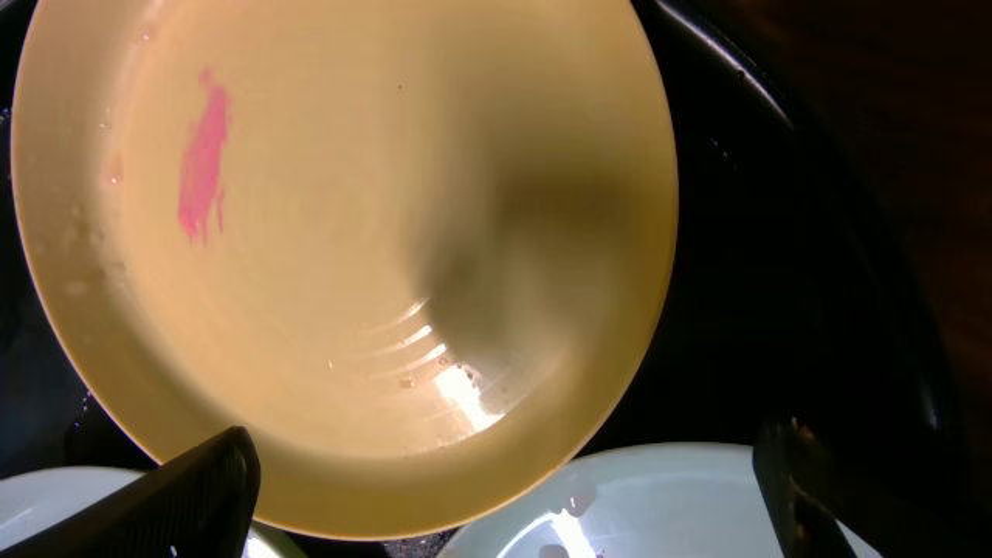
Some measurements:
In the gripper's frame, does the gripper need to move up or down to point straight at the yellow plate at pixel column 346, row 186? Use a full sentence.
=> In the gripper's own frame, pointing straight at the yellow plate at pixel column 346, row 186 requires the gripper to move up.
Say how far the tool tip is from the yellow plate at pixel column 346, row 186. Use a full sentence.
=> The yellow plate at pixel column 346, row 186 is located 9.2 centimetres from the end effector's fingertips.
